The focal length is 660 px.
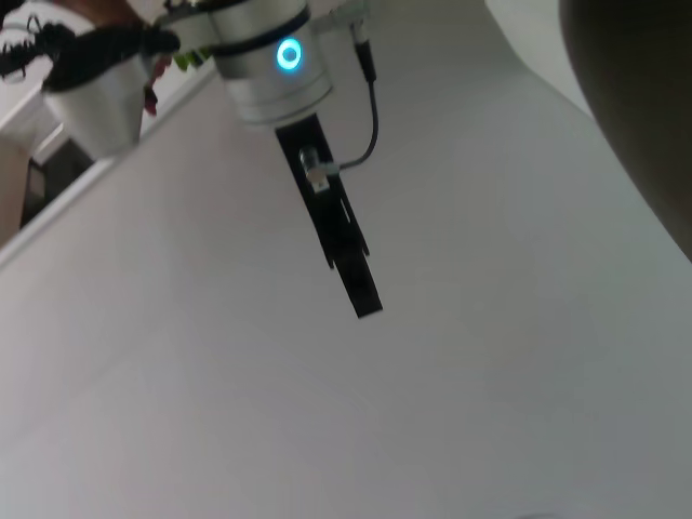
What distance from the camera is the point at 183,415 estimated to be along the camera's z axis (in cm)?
69.9

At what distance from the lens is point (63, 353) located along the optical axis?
32.14 inches

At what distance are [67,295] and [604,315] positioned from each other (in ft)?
2.125

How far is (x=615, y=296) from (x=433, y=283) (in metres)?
0.163

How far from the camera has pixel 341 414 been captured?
2.034 ft

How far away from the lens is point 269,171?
80.2cm

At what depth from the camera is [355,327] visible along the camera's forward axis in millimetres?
656

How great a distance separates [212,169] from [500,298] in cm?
42.2

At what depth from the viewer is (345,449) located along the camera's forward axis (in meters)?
0.603

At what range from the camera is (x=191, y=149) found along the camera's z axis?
880 millimetres

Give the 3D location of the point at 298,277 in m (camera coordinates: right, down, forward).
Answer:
(-0.043, 0.016, 0.714)

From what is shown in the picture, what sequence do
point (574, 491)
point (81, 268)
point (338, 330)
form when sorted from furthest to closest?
1. point (81, 268)
2. point (338, 330)
3. point (574, 491)

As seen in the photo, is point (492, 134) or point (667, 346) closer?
point (667, 346)

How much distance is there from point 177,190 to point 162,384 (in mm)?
261

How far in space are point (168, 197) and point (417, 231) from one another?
0.360 metres

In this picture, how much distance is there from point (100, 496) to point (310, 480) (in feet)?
0.811

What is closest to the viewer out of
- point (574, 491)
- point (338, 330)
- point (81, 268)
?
point (574, 491)

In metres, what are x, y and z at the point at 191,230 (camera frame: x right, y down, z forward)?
(-0.181, -0.039, 0.813)

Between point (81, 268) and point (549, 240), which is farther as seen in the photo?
point (81, 268)

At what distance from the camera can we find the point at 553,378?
55.3 centimetres

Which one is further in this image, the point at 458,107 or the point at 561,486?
the point at 458,107

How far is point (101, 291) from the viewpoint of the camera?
32.85 inches

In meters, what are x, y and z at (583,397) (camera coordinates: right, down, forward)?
(0.198, 0.109, 0.538)
